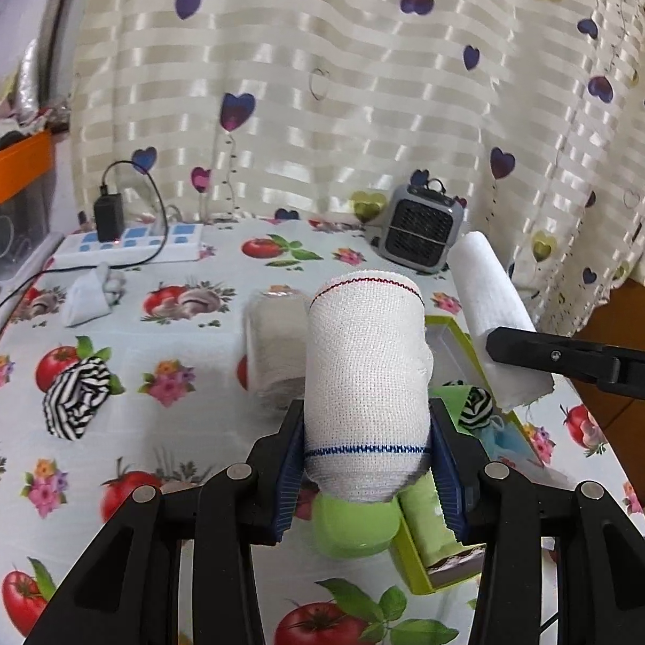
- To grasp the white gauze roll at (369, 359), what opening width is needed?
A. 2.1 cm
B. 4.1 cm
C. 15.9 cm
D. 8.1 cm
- B
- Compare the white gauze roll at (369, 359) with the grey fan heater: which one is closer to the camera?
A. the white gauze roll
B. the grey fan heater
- A
